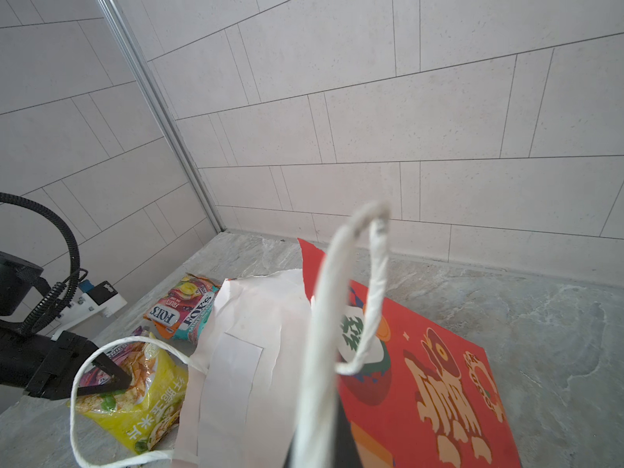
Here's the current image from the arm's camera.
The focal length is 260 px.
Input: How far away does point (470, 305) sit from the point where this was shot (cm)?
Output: I'd say 43.9 centimeters.
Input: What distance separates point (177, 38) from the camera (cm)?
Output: It's about 62.3 centimeters away.
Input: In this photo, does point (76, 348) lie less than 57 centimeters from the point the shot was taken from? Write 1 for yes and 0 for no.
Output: 1
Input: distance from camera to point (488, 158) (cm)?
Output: Estimated at 42.7 centimeters.
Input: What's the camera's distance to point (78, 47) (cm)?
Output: Approximately 63.0 centimeters.
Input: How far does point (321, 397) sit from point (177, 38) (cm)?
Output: Around 76.7 centimeters.
